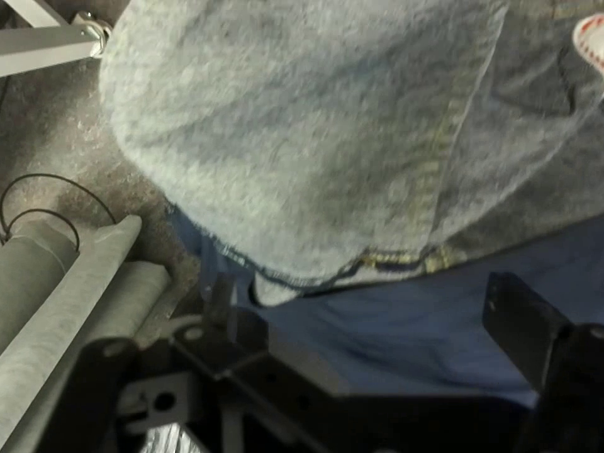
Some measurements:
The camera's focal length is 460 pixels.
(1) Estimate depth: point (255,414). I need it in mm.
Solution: 87 millimetres
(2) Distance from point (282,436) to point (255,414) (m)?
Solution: 0.008 metres
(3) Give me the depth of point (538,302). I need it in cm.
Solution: 13.7 centimetres
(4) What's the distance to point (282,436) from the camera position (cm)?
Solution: 8.1 centimetres
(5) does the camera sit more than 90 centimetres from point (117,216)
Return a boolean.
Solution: true
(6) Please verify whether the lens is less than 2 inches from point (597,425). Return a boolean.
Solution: false
